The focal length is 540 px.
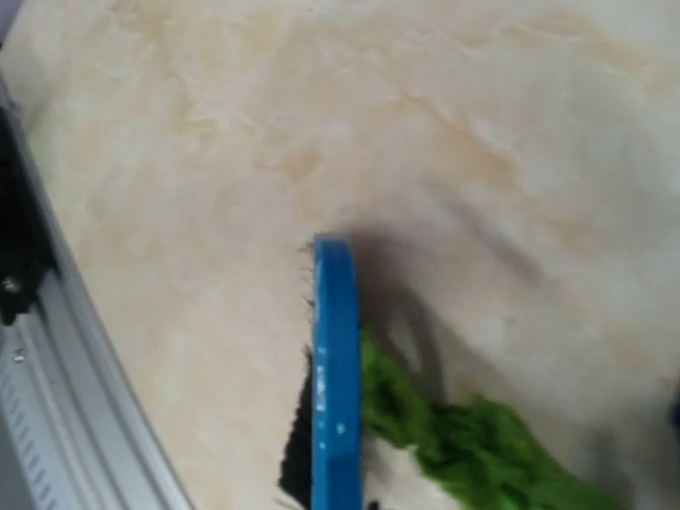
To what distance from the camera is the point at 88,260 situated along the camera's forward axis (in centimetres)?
28.9

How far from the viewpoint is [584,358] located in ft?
0.46

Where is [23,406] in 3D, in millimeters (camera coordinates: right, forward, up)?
(-204, 319, -99)

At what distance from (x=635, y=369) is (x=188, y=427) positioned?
17.8 centimetres

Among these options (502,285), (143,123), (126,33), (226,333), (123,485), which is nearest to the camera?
(502,285)

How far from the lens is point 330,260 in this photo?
13.2 centimetres

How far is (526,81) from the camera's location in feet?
0.53

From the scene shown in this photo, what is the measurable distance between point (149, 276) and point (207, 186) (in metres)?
0.06

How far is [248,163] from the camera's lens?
0.23m

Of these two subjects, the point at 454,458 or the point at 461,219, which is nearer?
the point at 454,458

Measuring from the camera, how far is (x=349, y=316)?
119 mm

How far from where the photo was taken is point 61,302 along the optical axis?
0.990ft

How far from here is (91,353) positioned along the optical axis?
0.28 metres

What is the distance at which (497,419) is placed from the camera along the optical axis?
0.487 feet

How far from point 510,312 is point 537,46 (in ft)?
0.28

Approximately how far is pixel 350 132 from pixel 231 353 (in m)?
0.10

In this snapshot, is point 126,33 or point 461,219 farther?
point 126,33

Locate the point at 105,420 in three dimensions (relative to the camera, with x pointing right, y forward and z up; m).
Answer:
(-0.119, 0.263, -0.086)

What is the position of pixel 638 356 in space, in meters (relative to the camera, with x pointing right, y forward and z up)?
(0.082, 0.133, -0.027)

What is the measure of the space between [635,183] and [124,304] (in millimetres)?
232

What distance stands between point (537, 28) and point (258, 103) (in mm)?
118

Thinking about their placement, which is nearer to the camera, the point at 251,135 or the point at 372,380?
the point at 372,380

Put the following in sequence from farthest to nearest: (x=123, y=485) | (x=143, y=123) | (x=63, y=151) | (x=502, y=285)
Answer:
(x=63, y=151)
(x=143, y=123)
(x=123, y=485)
(x=502, y=285)
